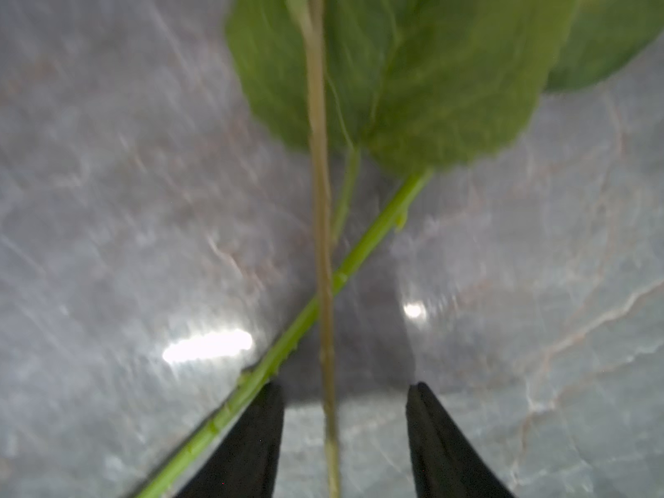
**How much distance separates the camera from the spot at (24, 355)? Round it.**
9 centimeters

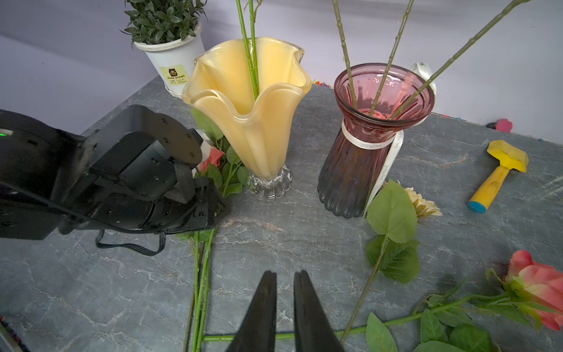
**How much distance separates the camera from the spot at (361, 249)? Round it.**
33 centimeters

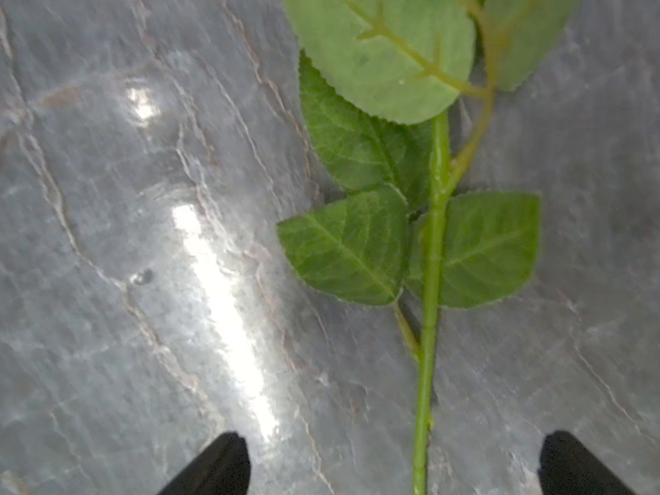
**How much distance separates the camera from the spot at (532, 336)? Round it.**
12 centimeters

